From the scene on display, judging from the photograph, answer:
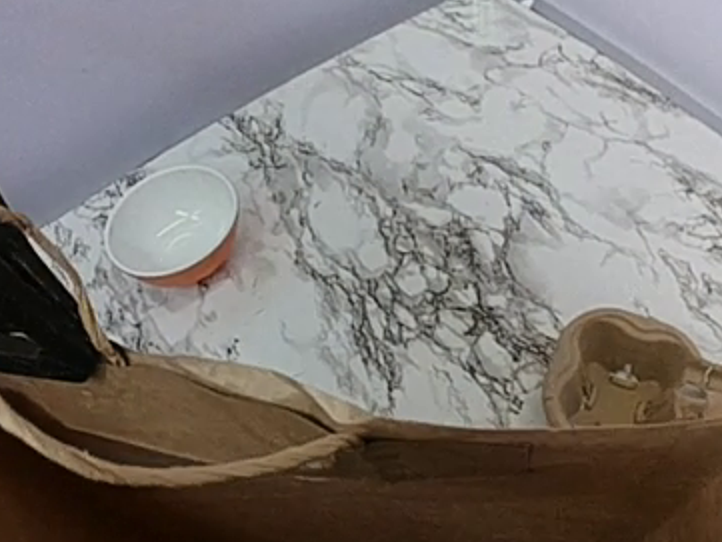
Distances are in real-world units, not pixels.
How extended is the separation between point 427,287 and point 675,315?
0.198m

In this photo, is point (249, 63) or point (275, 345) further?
point (249, 63)

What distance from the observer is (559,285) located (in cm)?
52.7

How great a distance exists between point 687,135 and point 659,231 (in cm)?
12.8

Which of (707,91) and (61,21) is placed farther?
(707,91)

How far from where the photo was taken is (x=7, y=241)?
168mm

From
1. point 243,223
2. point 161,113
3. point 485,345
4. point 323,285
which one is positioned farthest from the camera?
point 161,113

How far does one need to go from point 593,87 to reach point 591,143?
0.274 feet

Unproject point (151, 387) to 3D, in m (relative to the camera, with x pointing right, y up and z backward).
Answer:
(-0.057, -0.031, -0.181)

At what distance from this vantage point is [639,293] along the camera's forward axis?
1.686 ft

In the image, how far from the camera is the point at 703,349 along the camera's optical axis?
47.8 centimetres

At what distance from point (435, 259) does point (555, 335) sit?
0.117 meters

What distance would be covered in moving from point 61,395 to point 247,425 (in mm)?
61

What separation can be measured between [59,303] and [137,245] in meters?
0.413

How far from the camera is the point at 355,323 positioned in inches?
20.97

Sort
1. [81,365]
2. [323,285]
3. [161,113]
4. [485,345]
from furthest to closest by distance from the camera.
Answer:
1. [161,113]
2. [323,285]
3. [485,345]
4. [81,365]

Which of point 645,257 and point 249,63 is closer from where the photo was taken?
point 645,257

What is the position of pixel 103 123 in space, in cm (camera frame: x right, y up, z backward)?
(-26.9, 15.8, -68.1)

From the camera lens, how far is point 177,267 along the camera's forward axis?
1.695 feet

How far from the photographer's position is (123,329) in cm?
56.0

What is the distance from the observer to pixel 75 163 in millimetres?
688

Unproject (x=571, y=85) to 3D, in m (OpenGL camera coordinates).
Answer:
(0.212, 0.189, -0.660)

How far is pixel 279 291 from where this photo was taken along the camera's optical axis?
560 mm
